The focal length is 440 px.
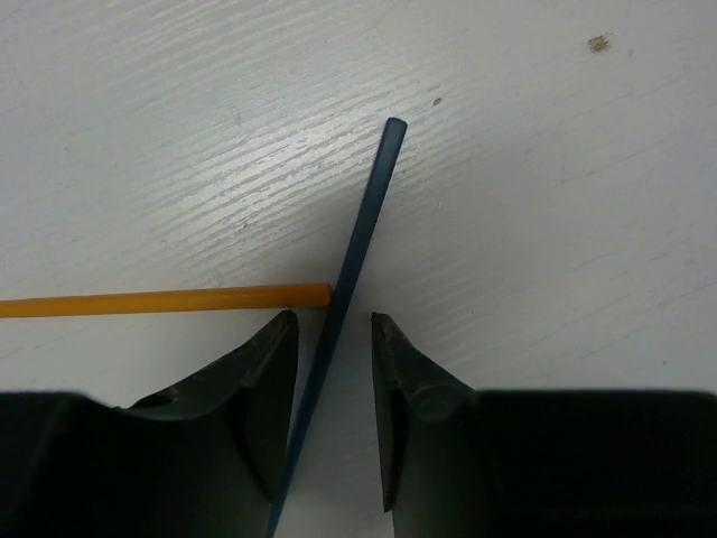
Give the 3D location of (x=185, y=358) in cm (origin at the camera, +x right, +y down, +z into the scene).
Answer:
(-5.7, 2.9, 15.1)

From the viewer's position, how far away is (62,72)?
135mm

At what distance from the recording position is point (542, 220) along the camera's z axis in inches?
5.84

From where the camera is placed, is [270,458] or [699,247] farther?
[699,247]

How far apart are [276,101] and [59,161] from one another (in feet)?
0.236

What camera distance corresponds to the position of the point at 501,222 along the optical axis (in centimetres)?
14.8

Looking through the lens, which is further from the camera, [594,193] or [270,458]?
[594,193]

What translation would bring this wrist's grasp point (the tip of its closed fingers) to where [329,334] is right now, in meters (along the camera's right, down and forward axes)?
(-0.002, 0.004, 0.002)

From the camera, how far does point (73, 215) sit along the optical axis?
0.142 meters

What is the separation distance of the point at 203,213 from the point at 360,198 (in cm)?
5.2

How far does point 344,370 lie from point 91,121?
0.116 m

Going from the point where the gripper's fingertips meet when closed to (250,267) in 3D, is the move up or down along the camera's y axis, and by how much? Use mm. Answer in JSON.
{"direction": "up", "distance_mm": 19}

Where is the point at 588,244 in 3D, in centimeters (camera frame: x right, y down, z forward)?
(8.2, -1.0, 15.0)

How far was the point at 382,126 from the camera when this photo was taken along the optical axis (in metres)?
0.142

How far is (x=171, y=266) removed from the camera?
14.6cm

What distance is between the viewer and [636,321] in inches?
6.12

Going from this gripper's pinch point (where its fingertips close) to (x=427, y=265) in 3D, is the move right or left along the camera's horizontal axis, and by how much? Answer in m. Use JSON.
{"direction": "right", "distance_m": 0.032}

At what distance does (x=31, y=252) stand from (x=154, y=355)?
0.052 meters

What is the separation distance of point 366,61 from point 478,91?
0.122 feet

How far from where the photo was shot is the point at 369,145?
14.2cm

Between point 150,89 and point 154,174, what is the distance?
1.03 inches

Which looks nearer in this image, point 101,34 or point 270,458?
point 270,458

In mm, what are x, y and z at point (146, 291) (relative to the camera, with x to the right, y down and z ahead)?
(-68, 6, 147)

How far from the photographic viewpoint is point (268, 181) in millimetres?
143

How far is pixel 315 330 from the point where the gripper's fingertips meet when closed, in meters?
0.008
